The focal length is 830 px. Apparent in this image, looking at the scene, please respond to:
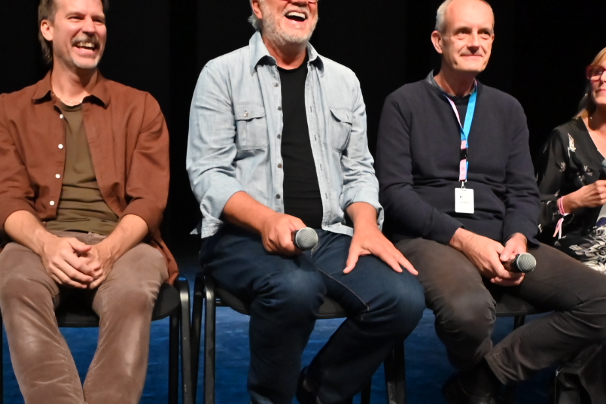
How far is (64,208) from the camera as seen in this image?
241cm

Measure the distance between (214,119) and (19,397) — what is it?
122 centimetres

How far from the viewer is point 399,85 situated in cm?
691

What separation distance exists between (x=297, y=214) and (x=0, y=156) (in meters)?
0.87

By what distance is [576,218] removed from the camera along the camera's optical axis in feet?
9.08

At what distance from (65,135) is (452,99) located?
1227 millimetres

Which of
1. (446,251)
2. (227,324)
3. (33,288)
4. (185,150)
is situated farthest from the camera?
(185,150)

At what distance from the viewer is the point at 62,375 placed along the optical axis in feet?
6.22

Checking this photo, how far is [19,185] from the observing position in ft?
7.73

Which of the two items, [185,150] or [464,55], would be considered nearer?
[464,55]

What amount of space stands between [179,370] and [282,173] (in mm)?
793

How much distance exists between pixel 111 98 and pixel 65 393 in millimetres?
975

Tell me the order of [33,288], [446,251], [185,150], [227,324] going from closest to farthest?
[33,288], [446,251], [227,324], [185,150]

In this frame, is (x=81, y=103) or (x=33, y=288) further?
(x=81, y=103)

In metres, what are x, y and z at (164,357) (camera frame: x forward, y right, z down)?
(3.36, -0.56, 0.63)

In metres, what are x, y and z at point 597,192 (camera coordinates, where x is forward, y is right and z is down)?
(2.65, 0.92, -0.03)

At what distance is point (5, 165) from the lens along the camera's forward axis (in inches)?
92.6

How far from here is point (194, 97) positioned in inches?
96.4

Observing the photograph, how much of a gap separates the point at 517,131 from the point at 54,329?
159cm

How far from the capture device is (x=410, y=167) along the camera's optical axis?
265 cm

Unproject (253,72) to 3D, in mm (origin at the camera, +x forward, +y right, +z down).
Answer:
(2493, -149, -387)

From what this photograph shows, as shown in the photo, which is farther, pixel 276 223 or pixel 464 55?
pixel 464 55

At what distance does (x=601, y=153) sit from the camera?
9.49ft
